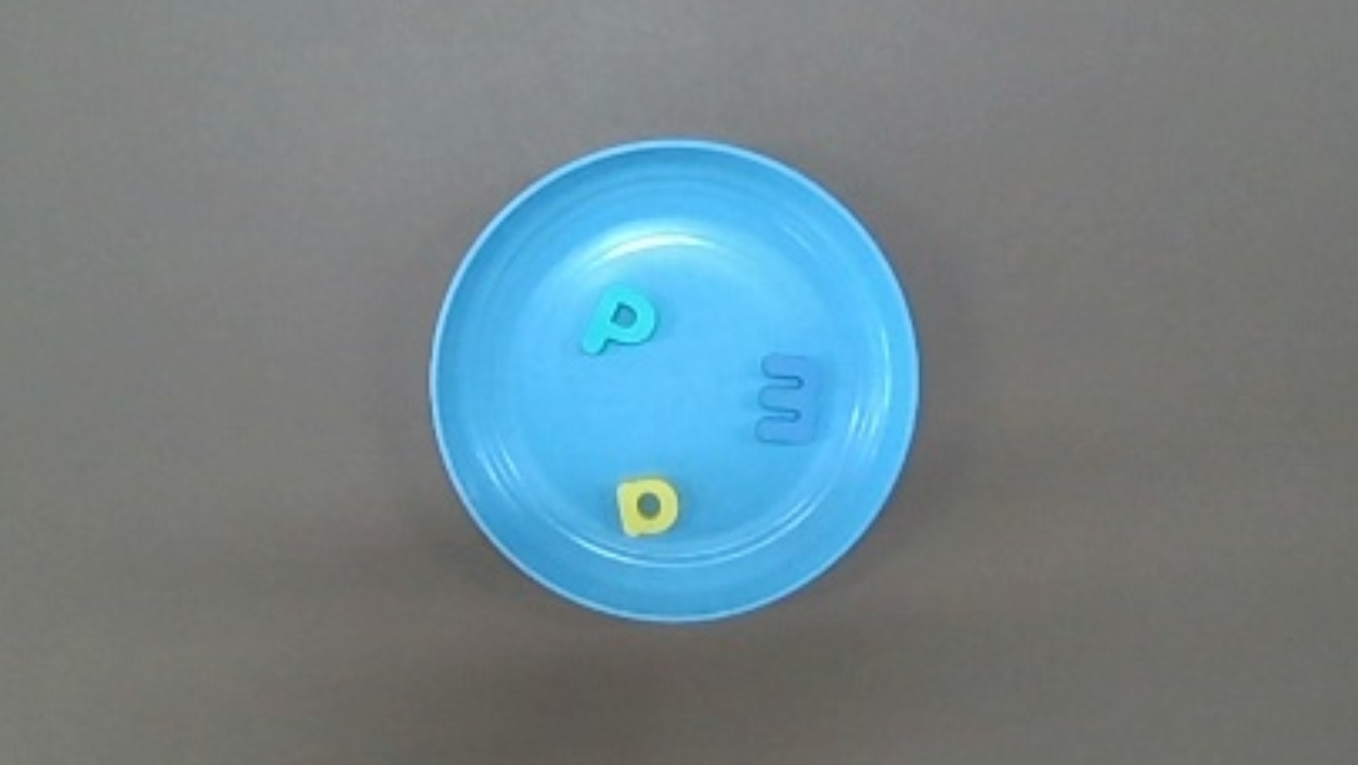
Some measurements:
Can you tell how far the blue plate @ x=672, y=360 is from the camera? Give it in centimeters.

54.7 centimeters

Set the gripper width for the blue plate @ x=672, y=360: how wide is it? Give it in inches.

7.7 inches

